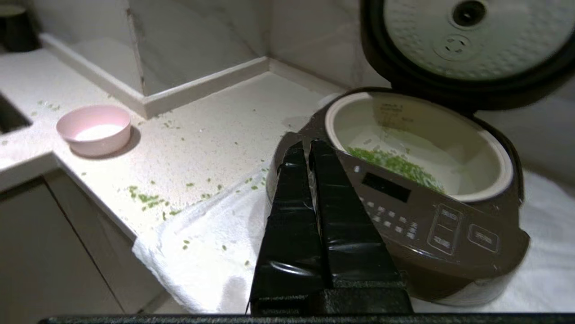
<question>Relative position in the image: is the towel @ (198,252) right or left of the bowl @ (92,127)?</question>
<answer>right</answer>
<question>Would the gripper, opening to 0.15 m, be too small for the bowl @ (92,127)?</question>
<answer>no</answer>
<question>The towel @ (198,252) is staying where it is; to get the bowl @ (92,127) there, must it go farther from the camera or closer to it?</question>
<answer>closer</answer>
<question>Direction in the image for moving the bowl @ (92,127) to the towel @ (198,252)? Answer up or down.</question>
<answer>down</answer>
